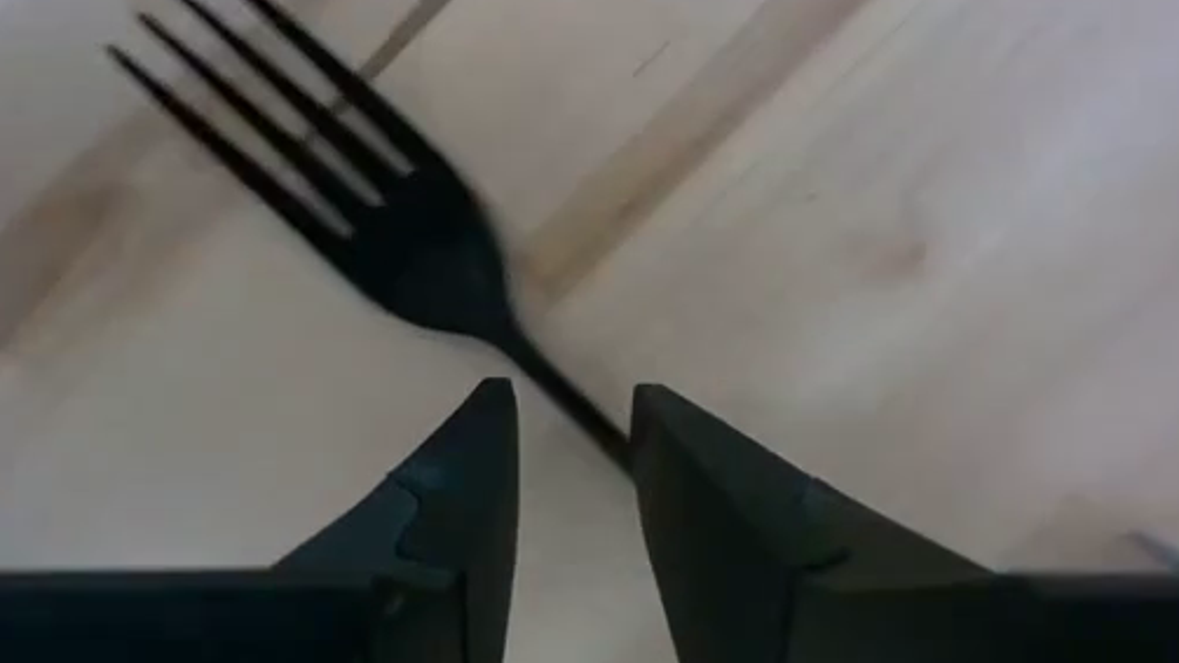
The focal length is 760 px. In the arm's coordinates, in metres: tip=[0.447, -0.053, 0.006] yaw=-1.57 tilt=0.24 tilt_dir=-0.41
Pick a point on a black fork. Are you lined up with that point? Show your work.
Black fork: at (338, 181)
Spot straight below the gripper: (567, 394)
Gap right in the image ≈ -0.034 m
Gap up in the image ≈ 0.033 m
Image right, in the arm's axes = (cos(yaw), sin(yaw)) = (cos(-1.57), sin(-1.57)) = (0.001, -1.000)
Image up, in the arm's axes = (-sin(yaw), cos(yaw)) = (1.000, 0.001)
Move = gap right * image right + gap up * image up = -0.034 * (0.001, -1.000) + 0.033 * (1.000, 0.001) = (0.033, 0.034) m
Goal = tip + move = (0.447, -0.053) + (0.033, 0.034) = (0.480, -0.019) m
Distance to move = sqrt(0.033^2 + 0.034^2) = 0.047 m
Lined up (within 0.02 m)? 0.047 >= 0.02, so no
